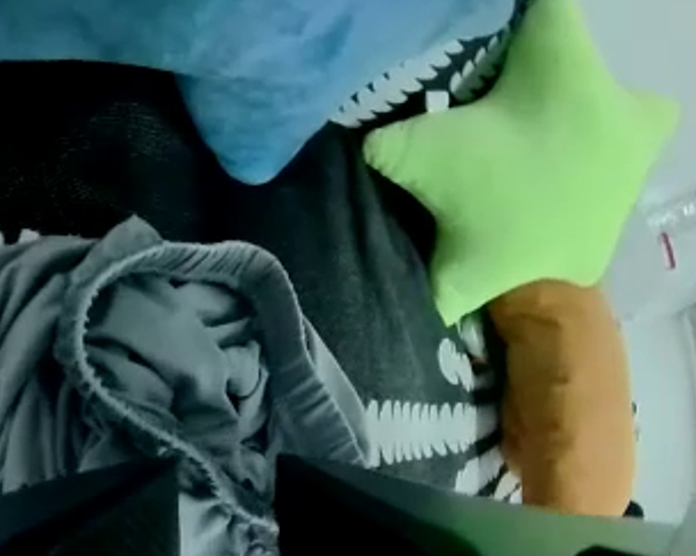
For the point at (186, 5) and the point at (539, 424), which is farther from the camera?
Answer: the point at (539, 424)
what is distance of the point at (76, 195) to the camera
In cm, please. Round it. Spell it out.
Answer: fourteen centimetres
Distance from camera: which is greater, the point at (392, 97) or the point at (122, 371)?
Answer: the point at (392, 97)
